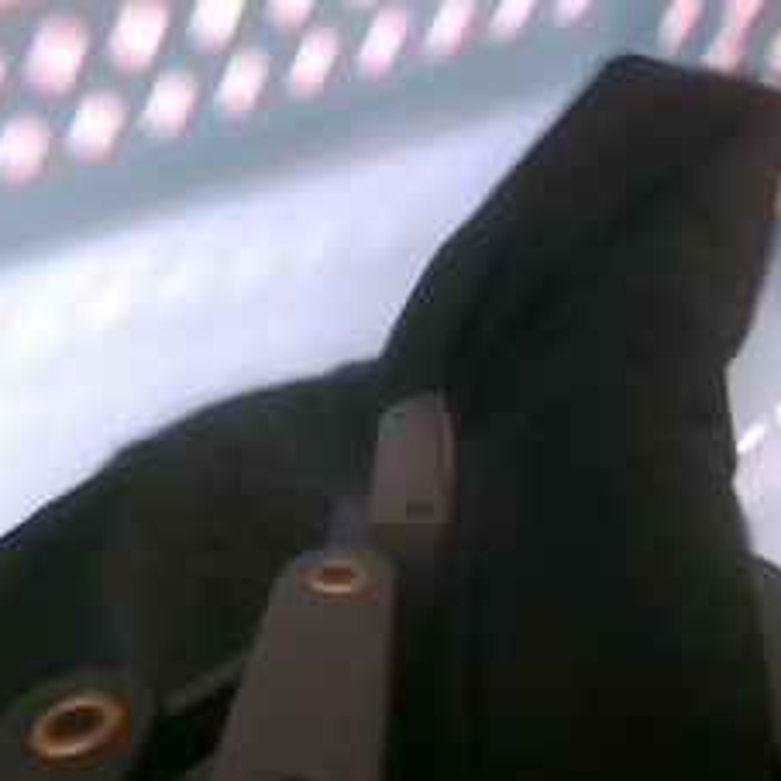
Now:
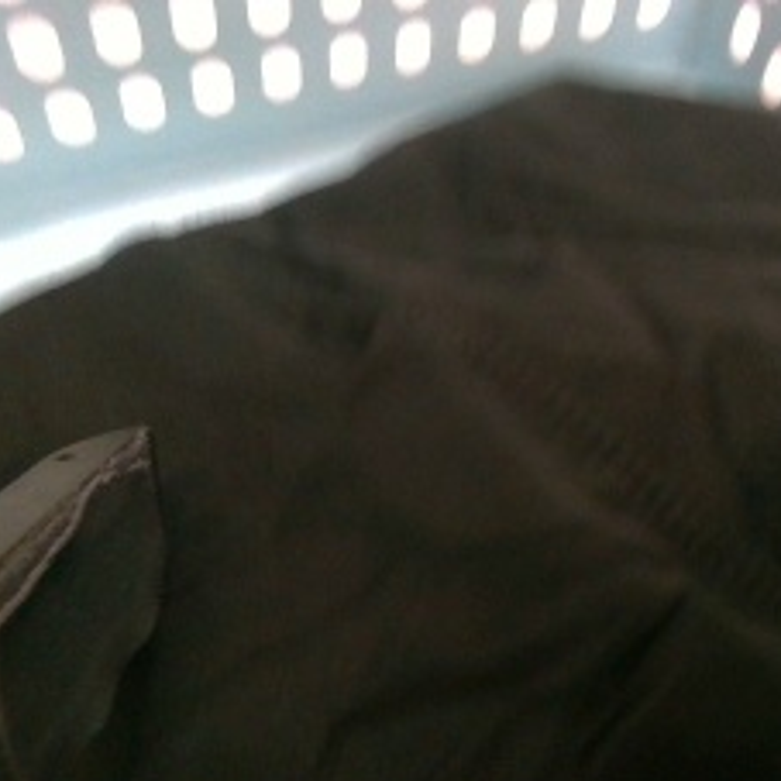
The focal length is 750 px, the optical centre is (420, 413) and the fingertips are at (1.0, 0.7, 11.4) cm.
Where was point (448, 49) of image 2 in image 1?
[412, 48]
